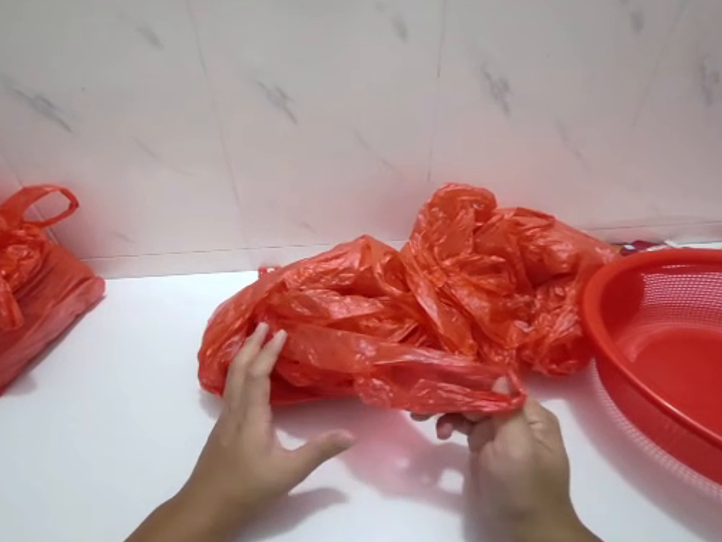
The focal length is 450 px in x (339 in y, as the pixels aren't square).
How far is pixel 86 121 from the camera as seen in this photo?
48.0 centimetres

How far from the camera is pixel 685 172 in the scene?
0.654m

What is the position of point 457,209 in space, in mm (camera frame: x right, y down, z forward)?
(103, -90, 483)

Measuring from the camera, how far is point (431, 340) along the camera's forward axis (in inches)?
16.70

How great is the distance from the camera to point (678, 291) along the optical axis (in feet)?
1.828

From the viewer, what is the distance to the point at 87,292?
590 mm

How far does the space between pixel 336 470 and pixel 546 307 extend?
28.3cm

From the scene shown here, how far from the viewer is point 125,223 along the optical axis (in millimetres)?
609

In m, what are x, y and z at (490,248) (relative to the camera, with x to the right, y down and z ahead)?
(0.141, -0.035, 0.496)

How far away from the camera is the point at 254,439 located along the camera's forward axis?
1.136 ft

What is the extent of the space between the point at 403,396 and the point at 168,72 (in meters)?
0.467

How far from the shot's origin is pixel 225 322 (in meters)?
0.443

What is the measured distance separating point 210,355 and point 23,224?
1.073 feet

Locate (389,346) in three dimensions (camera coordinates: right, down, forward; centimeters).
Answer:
(2.1, 7.4, 35.0)

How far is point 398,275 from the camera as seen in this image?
449 millimetres
